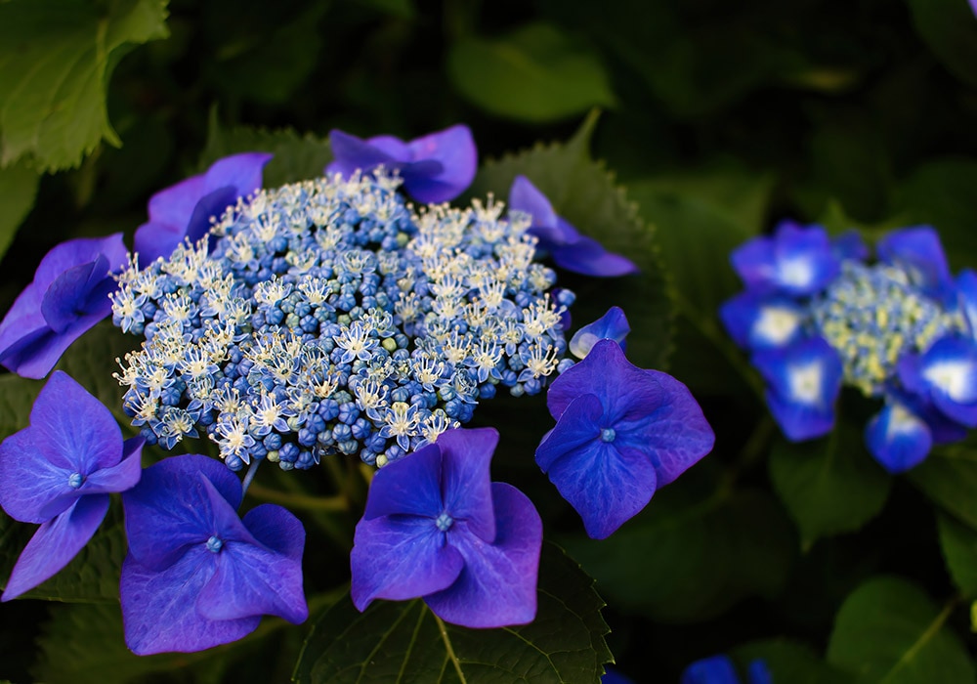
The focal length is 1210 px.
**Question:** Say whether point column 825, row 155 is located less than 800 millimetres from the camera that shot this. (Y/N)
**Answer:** Y

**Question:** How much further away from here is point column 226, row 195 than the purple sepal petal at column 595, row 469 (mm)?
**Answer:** 46

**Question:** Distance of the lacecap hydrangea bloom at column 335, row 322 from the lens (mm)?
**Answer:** 268

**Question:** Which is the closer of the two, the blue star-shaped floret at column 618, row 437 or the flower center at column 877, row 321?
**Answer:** blue star-shaped floret

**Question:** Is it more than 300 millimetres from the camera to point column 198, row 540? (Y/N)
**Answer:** N

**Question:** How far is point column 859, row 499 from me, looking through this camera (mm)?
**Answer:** 378

